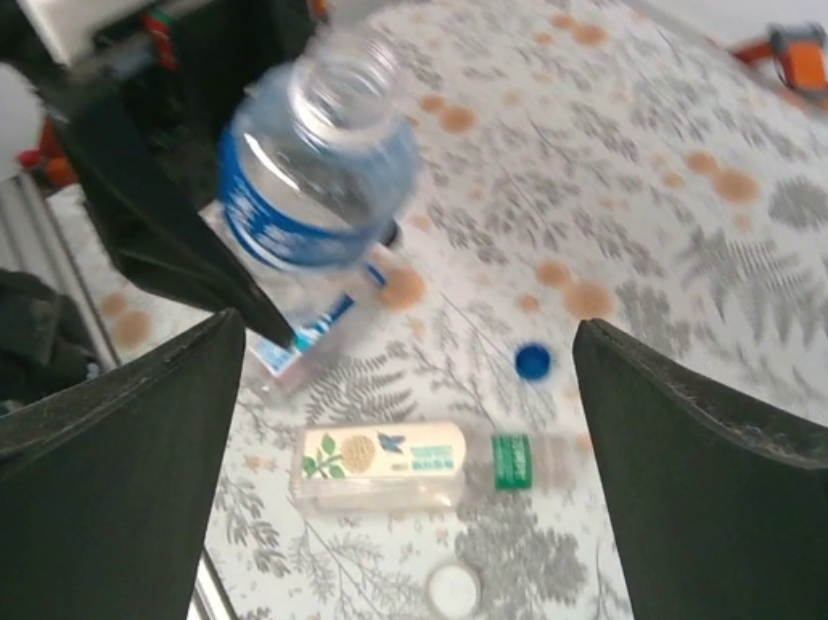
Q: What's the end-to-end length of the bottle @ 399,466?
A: 225 mm.
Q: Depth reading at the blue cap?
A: 538 mm.
